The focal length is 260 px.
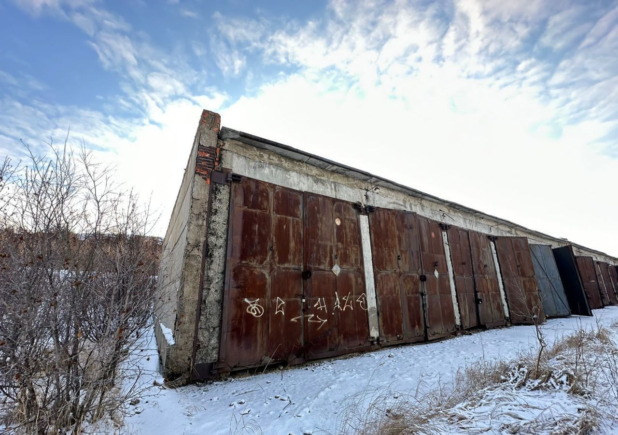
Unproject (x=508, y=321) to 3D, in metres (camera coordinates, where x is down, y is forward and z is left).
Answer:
(3.62, 9.00, -6.95)

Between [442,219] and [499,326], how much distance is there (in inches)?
160

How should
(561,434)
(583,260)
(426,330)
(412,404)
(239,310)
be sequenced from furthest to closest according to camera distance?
(583,260) > (426,330) > (239,310) > (412,404) > (561,434)

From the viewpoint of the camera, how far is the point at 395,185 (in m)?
7.37

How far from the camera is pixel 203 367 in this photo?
3.76 meters

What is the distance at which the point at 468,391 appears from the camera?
3.08 m

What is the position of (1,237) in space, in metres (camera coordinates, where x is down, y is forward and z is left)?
(0.24, 3.11, 3.70)

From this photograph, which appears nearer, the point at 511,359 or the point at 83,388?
the point at 83,388

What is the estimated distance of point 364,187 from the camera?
22.4ft

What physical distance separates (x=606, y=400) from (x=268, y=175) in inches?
216

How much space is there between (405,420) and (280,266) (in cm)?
289

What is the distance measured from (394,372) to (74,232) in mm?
4897

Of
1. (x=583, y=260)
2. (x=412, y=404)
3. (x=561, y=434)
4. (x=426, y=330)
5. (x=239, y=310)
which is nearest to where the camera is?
(x=561, y=434)

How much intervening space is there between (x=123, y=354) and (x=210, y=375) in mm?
1583

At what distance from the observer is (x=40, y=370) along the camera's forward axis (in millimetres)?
2305

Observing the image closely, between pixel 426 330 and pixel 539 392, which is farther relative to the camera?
pixel 426 330

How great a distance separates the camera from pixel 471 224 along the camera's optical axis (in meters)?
9.85

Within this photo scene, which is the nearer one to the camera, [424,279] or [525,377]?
[525,377]

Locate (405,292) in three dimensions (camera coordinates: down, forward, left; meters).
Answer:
(1.87, 6.50, -2.42)

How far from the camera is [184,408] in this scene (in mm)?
2959

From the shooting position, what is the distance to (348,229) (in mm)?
5945

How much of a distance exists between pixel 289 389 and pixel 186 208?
11.7ft

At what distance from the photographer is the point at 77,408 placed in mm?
2281
